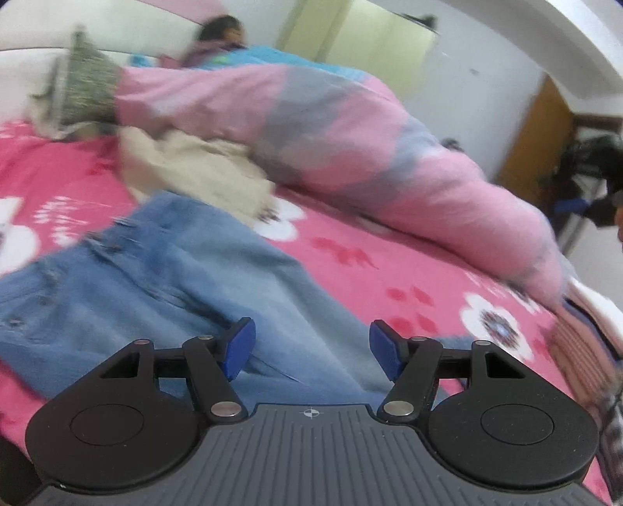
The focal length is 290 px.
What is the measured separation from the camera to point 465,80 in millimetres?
1921

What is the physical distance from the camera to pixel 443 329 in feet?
1.53

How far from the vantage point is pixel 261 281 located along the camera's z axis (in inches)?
13.34

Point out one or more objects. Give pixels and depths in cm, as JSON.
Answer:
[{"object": "pink flowered bed", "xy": [389, 273], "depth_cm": 56.0}, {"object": "rolled pink quilt", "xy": [351, 136], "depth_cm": 57.3}, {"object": "jeans", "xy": [164, 280], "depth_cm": 26.9}]

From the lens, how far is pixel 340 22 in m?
1.61

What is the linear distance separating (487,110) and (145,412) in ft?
9.09

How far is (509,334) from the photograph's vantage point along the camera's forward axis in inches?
21.46

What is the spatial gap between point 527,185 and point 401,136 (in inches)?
87.52

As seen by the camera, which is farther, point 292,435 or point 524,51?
point 524,51

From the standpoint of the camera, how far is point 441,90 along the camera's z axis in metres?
2.01

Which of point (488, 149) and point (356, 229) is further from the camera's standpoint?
point (488, 149)

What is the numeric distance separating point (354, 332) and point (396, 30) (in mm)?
2230

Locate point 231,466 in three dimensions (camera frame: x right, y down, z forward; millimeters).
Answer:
(-16, 41, 44)

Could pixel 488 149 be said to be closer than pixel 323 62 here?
No

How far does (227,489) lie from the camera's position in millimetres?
38

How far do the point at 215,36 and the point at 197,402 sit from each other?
1.26 metres

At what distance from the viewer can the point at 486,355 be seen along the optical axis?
79 millimetres

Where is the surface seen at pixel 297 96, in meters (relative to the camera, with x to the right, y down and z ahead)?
(-0.034, -0.319, 0.523)
